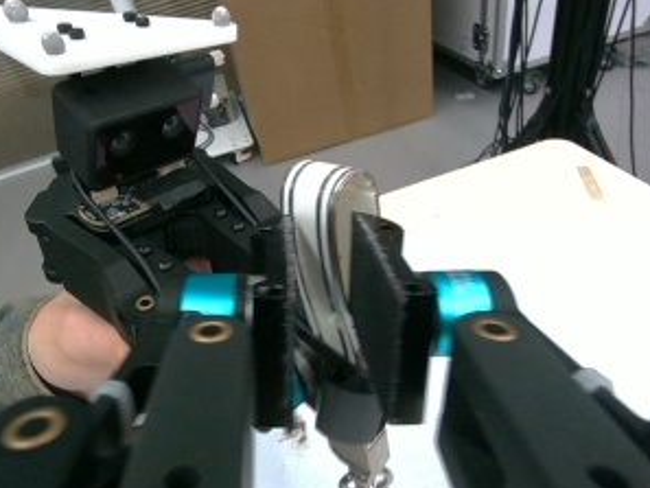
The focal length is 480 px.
Along the viewing direction, how far away is point (314, 224)?
Answer:
Roughly 121 millimeters.
Estimate the camera's range to point (283, 71).
Answer:
That's 1700 millimeters.
How far is point (173, 432) from me, looking through this camera?
Answer:
Roughly 48 millimeters.
depth from camera for point (257, 62)
Answer:
About 1657 millimeters from the camera.
Which is further into the scene, point (576, 121) or point (303, 412)?
Answer:
Point (576, 121), it's more distant.
Depth of point (594, 222) from the viewer?
Answer:
Close to 467 millimeters.
Tell me how far it is between point (314, 224) and point (257, 62).
Answer:
About 1680 millimeters, straight-line.
Let me check the distance from point (594, 222) to point (303, 412).
Answer:
The distance is about 321 millimeters.
